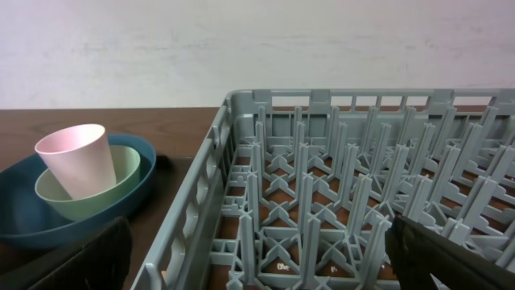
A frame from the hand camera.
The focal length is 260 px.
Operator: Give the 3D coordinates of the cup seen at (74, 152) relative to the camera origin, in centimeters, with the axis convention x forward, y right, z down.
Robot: [29.3, -20.4, 1.0]
